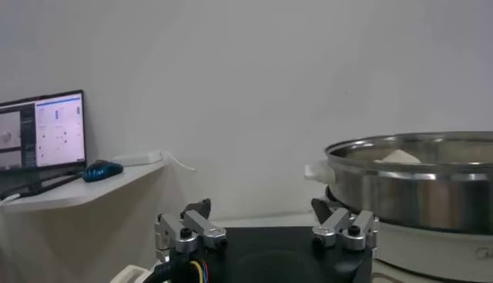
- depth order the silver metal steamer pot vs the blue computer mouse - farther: the blue computer mouse
